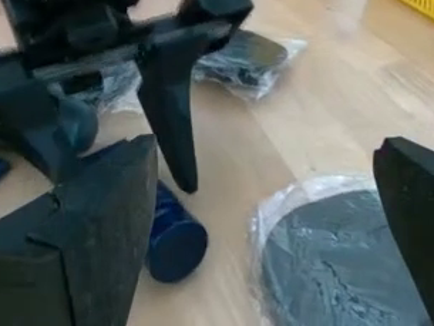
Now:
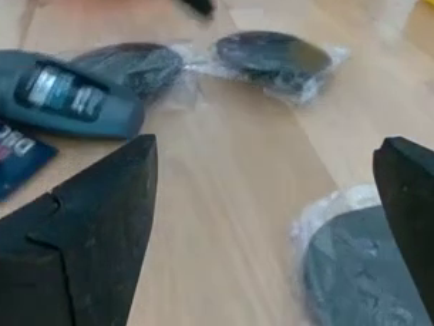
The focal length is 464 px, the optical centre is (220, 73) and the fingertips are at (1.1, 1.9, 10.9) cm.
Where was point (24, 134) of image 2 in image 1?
out of view
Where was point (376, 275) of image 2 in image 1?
[334, 266]
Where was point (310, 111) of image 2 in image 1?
[267, 105]
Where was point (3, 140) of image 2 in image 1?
out of view
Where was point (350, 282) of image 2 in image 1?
[310, 275]
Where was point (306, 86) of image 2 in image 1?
[262, 80]
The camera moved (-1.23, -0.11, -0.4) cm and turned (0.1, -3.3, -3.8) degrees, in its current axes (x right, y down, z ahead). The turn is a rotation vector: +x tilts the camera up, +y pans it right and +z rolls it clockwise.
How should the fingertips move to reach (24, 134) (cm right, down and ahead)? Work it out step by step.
Same point in image 1: out of view, so can't triangulate
Depth ≈ 26.9 cm
Right of the camera = (x - centre x) · depth / focal length = (24 - 220) · 26.9 / 464 = -11.4 cm
Down from the camera = (y - centre y) · depth / focal length = (134 - 73) · 26.9 / 464 = 3.5 cm
From the fingertips = (right, down, depth) - fingertips = (-11.4, 3.5, 26.9) - (1.1, 1.9, 10.9) = (-12.5, 1.6, 16.0) cm
Would the fingertips close on that exact spot? no
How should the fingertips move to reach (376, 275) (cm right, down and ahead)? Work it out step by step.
Same point in image 1: (334, 266)
Lens distortion: small
With the camera's turn undone = (334, 266) rotated by (-0.1, 3.3, 3.8) degrees = (349, 278)
Parallax in x = 349 - 376 = -27 px
Pixels from centre = 349 - 220 = 129 px
Depth = (focal length · move right - pixels from centre · move ahead) / parallax = (464 · (-1.23) - 129 · (-0.4)) / (-27) = (-570.72 - (-51.6)) / (-27) = -519.12 / (-27) = 19.2 cm
Right of the camera = (x - centre x) · depth / focal length = (376 - 220) · 19.2 / 464 = 6.5 cm
Down from the camera = (y - centre y) · depth / focal length = (275 - 73) · 19.2 / 464 = 8.4 cm
From the fingertips = (right, down, depth) - fingertips = (6.5, 8.4, 19.2) - (1.1, 1.9, 10.9) = (5.4, 6.5, 8.3) cm
Would the fingertips close on that exact spot? no
